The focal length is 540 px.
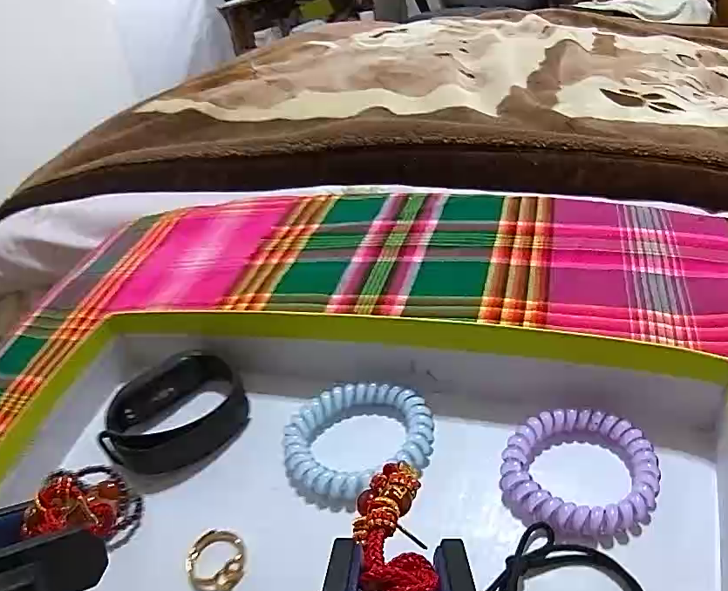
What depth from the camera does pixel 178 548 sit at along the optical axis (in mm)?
166

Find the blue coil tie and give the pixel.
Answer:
(358, 444)

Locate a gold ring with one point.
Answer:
(216, 561)

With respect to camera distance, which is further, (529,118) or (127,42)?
(127,42)

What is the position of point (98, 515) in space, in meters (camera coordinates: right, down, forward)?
(-0.092, 0.069, 0.155)

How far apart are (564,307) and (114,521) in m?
0.21

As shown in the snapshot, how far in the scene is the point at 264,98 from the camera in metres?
0.84

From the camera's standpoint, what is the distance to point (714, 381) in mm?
153

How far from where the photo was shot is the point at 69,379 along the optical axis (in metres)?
0.23

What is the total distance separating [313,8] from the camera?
2.29m

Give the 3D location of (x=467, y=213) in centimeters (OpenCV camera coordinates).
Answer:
(6.1, -5.0, 31.7)

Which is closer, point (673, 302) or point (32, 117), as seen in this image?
point (673, 302)

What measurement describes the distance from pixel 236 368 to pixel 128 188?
18.66 inches

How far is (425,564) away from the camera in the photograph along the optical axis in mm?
107

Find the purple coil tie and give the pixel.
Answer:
(581, 478)

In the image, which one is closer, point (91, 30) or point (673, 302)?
point (673, 302)

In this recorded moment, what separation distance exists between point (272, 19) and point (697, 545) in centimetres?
268.8

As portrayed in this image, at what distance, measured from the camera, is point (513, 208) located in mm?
314

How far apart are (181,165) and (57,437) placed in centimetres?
42.8

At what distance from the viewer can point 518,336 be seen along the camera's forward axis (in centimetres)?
18.1
